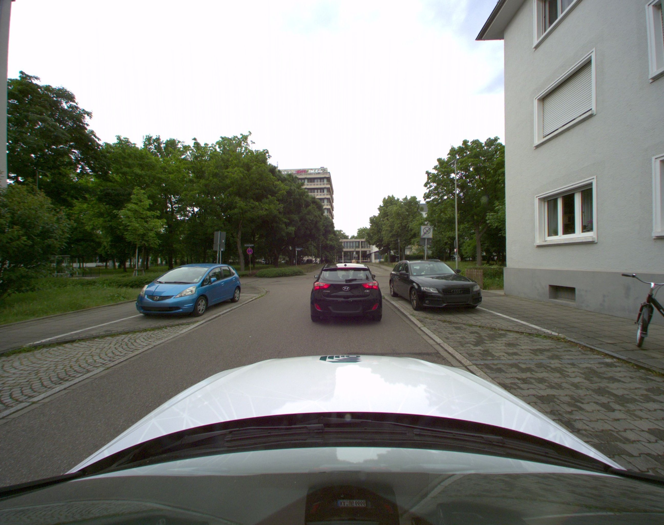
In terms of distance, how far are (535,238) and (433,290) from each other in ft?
14.3

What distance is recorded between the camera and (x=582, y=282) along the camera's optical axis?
6391mm

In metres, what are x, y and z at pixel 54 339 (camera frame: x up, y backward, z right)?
(-1.56, -5.03, -5.72)

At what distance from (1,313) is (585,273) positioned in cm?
1263

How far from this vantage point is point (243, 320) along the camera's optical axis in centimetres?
682

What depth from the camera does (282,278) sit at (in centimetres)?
2365

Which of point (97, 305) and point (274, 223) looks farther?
point (274, 223)

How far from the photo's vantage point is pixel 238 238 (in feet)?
86.4

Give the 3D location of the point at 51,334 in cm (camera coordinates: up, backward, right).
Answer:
(-156, -531, -610)

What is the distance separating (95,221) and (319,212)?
24818 millimetres

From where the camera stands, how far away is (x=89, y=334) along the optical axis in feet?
17.6

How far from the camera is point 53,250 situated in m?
7.98

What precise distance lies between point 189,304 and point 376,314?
5139 millimetres

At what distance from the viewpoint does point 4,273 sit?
178 inches

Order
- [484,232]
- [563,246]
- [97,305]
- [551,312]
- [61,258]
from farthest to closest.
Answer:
1. [484,232]
2. [61,258]
3. [97,305]
4. [563,246]
5. [551,312]

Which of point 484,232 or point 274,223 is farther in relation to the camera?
point 484,232

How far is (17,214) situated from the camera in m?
7.38

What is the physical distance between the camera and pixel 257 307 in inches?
343

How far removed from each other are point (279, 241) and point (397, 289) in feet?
82.7

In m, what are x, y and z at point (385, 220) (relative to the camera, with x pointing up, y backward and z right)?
(8.39, -51.51, 10.22)

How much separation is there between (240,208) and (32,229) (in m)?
16.7

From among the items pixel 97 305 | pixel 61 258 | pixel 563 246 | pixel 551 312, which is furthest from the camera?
pixel 61 258

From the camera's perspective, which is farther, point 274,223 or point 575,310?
point 274,223
